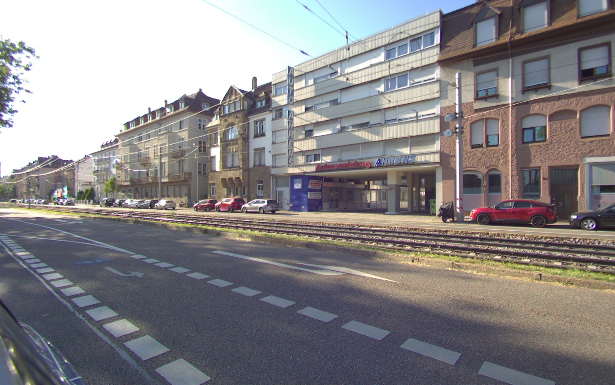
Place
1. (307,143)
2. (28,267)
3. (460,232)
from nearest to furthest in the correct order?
(28,267) → (460,232) → (307,143)

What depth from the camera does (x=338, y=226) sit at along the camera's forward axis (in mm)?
17292

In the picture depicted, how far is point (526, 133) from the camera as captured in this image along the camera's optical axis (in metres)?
21.9

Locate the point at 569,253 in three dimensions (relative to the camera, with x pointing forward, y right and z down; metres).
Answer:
(8.51, 7.10, 1.61)

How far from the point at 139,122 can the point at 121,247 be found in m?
68.6

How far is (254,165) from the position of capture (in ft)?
133

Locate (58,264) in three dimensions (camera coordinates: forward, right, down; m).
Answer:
(6.92, -5.29, 1.53)

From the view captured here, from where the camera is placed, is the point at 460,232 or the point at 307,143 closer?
the point at 460,232

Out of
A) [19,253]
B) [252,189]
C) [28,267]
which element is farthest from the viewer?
[252,189]

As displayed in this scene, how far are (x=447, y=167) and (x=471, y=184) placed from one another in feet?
17.3

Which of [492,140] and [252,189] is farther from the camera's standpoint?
[252,189]

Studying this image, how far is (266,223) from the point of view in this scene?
2009cm

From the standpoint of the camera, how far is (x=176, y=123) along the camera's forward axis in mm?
54909

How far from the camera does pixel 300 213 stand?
1380 inches

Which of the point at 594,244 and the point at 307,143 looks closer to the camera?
the point at 594,244

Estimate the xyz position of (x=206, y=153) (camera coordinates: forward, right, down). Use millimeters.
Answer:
(54505, -16394, -6195)

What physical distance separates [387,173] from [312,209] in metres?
8.99

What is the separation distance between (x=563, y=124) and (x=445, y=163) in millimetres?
7392

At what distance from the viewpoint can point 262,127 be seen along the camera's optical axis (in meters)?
40.1

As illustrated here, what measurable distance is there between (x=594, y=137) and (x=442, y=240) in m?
15.5

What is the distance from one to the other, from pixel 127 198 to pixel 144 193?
31.1 ft

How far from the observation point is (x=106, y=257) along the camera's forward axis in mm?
7801

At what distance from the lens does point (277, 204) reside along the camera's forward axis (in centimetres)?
3772
